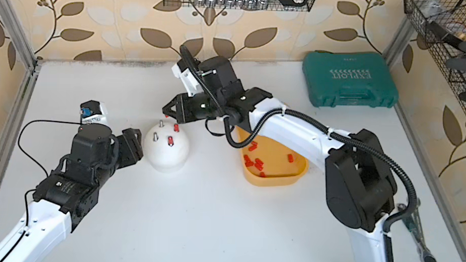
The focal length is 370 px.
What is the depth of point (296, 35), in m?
1.190
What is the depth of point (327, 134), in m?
0.573
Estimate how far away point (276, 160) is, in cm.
99.4
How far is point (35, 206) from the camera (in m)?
0.545
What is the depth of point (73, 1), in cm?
109.0
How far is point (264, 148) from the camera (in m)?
1.016
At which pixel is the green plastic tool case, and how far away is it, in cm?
(334, 79), 112.5 cm
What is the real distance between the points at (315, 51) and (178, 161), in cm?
62.5
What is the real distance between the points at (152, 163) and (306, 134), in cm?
46.8
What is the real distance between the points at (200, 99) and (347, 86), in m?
0.536
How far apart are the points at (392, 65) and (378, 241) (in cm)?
83.1
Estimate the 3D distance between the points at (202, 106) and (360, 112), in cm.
56.6
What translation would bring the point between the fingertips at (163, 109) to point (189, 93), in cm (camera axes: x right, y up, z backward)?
6.2, 3.8, 8.4
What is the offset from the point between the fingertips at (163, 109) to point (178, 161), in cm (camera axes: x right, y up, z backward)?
3.6, -12.8, -1.2
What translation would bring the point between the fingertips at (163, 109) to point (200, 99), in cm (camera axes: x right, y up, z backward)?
8.6, 2.5, 10.3
